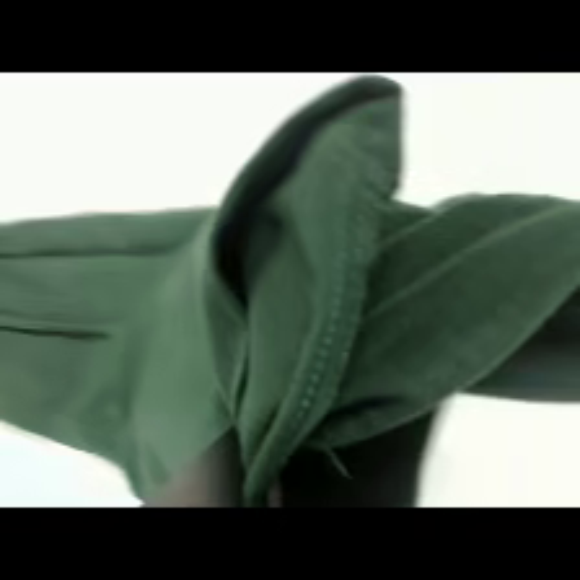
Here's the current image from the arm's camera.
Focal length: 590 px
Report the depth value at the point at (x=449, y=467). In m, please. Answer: 0.268
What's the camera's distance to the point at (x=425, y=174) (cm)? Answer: 26.0
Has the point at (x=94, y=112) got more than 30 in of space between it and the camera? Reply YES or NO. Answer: NO
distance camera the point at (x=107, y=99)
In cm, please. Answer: 35.9
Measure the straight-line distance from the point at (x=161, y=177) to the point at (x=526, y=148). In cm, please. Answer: 19.1
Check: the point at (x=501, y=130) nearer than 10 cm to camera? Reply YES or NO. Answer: NO
